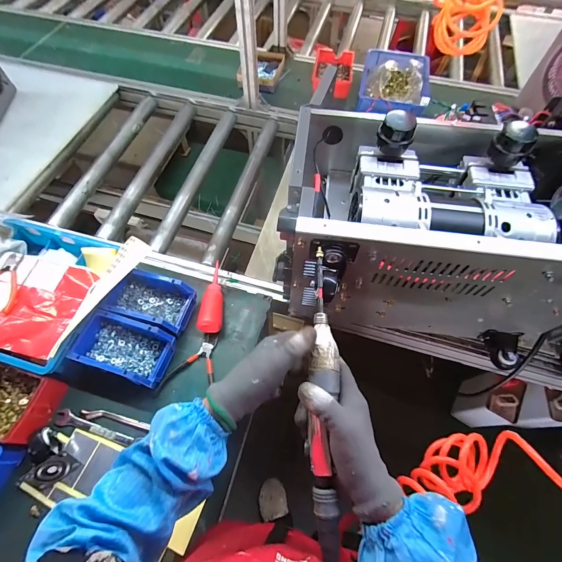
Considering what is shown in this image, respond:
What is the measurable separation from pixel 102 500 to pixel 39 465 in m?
0.314

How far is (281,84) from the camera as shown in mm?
1182

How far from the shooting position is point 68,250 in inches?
27.81

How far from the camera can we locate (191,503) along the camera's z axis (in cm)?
36.9

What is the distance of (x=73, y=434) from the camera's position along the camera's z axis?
1.882 feet

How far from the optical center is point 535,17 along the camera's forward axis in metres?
1.357

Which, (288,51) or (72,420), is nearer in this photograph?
(72,420)

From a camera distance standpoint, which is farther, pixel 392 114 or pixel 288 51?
pixel 288 51

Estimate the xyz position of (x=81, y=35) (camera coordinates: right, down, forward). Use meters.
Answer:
(-0.827, -1.016, 1.296)

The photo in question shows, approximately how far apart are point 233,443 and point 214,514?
17.9cm

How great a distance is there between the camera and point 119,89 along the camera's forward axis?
1.154m

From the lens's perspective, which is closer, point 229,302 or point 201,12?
point 229,302

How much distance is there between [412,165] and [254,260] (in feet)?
1.346

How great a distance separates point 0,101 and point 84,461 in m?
1.150

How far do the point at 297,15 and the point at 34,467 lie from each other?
215.2cm

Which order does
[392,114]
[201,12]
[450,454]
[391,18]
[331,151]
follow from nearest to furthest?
[450,454] < [392,114] < [331,151] < [391,18] < [201,12]

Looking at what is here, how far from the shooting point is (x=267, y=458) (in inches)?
47.43

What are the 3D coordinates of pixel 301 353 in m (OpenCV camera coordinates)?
(0.024, 0.084, 0.363)

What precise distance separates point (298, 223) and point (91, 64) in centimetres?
142.4

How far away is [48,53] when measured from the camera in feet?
4.092

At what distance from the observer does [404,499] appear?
0.320 metres

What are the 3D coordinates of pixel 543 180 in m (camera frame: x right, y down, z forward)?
(0.521, -0.199, 0.623)

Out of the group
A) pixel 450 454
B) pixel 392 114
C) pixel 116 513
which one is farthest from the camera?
pixel 392 114
